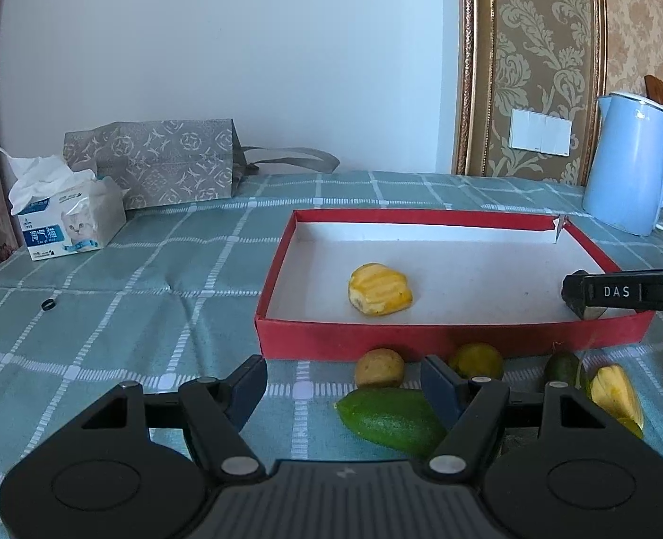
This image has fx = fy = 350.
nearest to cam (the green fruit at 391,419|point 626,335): green fruit at 391,419
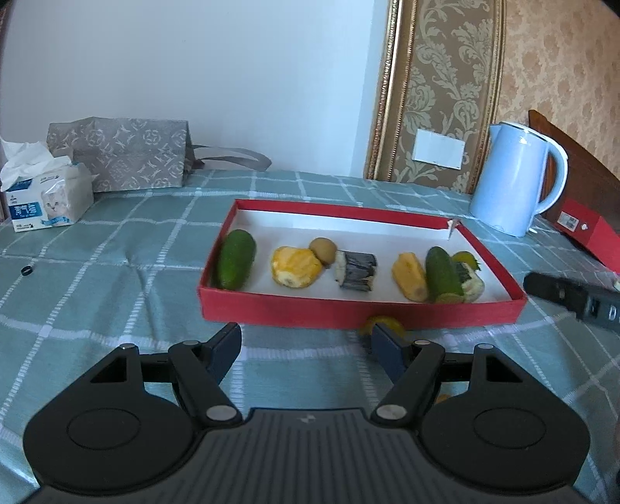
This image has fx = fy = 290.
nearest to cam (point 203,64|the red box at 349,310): red box at 349,310
